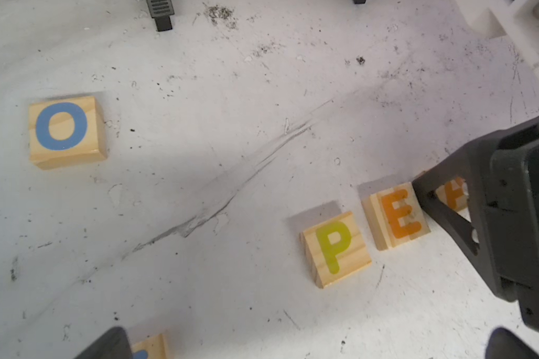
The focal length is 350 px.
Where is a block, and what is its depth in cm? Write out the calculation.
Pixel: (67, 121)
Edges: (62, 99), (69, 165)
Apparent size = √((69 − 62)² + (165 − 99)²) = 66 px
Physical size ≈ 3.2 cm
Depth = focal length × physical size / apparent size = 350 × 3.2 / 66 = 17.0 cm
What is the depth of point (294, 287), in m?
0.192
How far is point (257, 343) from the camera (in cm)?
18.0
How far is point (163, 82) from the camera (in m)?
0.211
